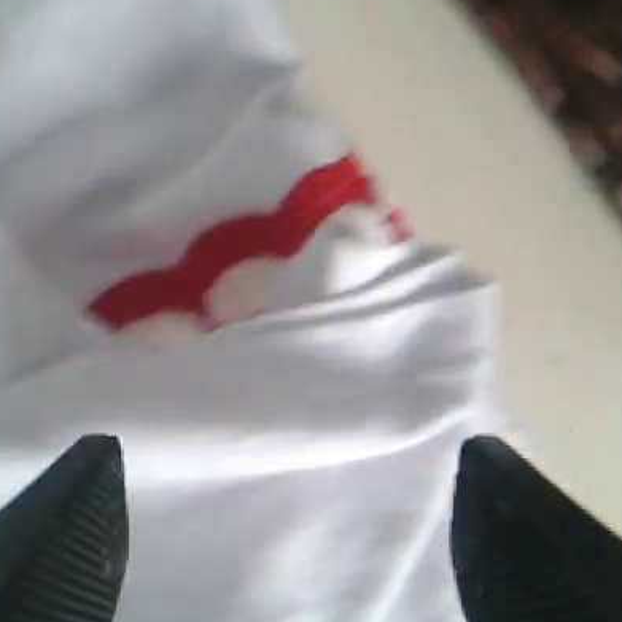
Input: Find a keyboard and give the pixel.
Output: not in view
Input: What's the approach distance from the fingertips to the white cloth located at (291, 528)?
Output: 3.1 inches
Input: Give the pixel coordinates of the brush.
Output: not in the image
